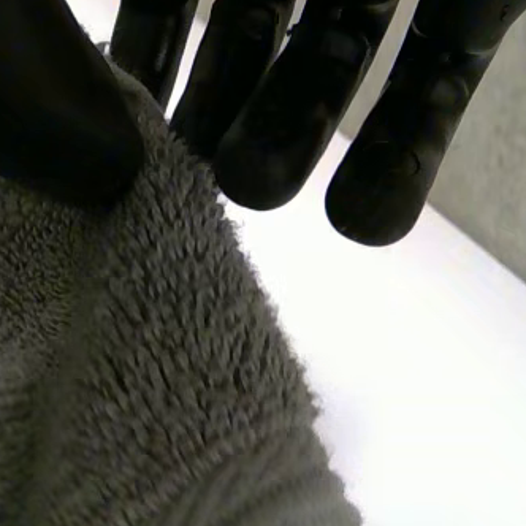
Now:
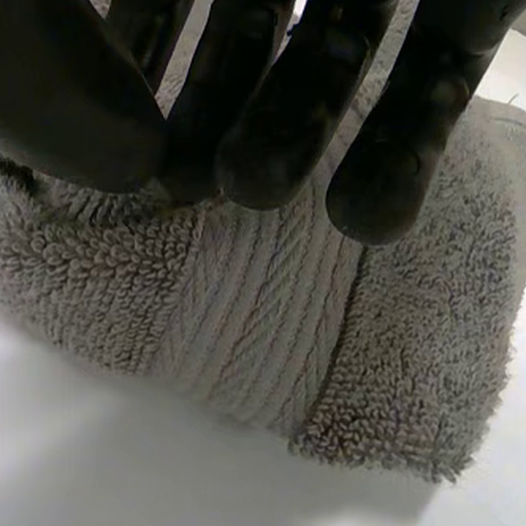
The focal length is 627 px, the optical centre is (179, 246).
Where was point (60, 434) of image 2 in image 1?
out of view
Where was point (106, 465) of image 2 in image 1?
out of view
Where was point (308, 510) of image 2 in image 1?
out of view
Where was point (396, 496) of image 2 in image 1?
out of view
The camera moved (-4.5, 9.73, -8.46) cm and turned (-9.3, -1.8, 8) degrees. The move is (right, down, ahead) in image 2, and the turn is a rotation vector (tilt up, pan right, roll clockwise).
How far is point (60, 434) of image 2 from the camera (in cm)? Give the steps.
In image 1: out of view, so can't triangulate
Estimated depth ≈ 14.9 cm
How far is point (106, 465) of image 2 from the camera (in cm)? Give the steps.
In image 1: out of view, so can't triangulate
Estimated depth ≈ 14.7 cm
